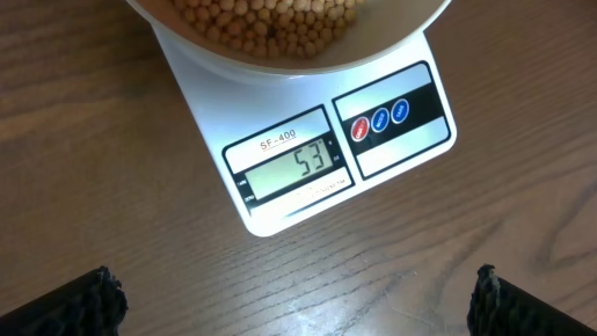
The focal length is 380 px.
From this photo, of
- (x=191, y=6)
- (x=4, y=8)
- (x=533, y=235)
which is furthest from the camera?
(x=533, y=235)

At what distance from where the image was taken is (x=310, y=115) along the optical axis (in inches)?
9.03

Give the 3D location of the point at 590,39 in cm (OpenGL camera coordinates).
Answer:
(22.1, 9.7, -28.0)

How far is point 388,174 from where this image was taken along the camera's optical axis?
244mm

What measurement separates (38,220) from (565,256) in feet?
1.198

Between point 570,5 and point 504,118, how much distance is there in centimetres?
10.2

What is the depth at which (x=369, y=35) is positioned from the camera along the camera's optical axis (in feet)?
0.610

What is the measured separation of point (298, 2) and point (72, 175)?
0.557 ft

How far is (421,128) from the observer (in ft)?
0.800

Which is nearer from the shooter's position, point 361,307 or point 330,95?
point 330,95

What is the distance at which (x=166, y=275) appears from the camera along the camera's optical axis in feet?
0.787

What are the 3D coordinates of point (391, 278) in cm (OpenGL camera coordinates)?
(6.5, -7.7, -26.2)

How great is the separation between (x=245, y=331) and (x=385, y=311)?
9.7cm

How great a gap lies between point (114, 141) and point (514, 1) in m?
0.294

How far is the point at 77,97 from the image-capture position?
0.753ft

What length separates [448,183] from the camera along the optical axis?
0.266 metres

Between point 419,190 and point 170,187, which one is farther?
point 419,190

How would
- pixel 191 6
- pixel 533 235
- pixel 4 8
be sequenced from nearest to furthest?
1. pixel 191 6
2. pixel 4 8
3. pixel 533 235

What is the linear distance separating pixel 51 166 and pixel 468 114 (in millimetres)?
278

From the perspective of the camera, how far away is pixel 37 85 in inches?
8.90

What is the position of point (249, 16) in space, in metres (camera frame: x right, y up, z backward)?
(-0.026, 0.081, -0.200)

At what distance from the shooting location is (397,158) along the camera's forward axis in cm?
24.4

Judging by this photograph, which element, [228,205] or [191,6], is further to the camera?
[228,205]
